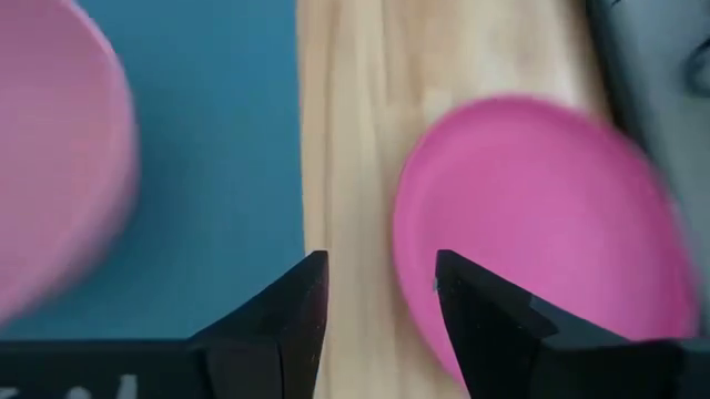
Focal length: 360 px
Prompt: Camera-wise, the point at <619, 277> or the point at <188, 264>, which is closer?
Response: The point at <188, 264>

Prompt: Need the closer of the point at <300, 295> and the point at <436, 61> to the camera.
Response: The point at <300, 295>

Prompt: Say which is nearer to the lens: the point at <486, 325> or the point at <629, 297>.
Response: The point at <486, 325>

